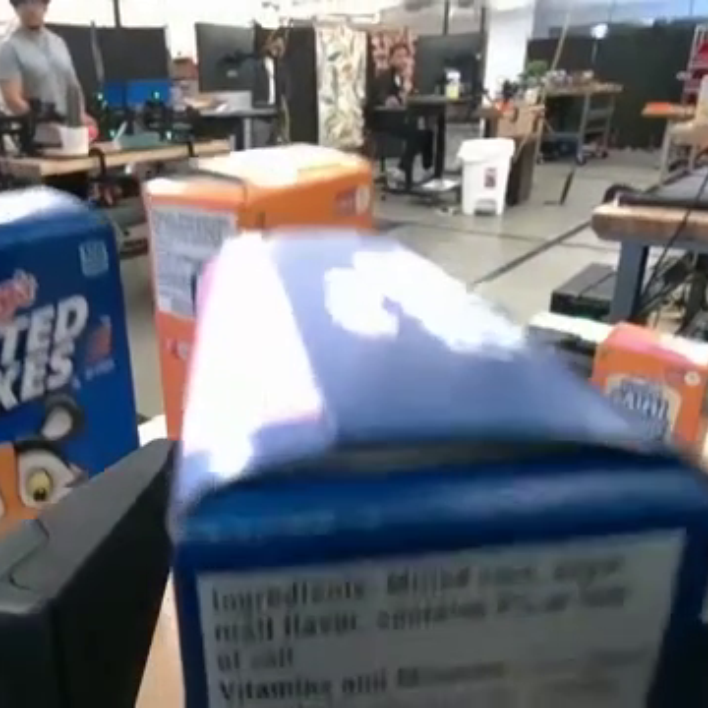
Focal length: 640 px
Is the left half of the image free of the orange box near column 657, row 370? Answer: yes
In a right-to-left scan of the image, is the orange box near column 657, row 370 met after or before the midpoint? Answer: before
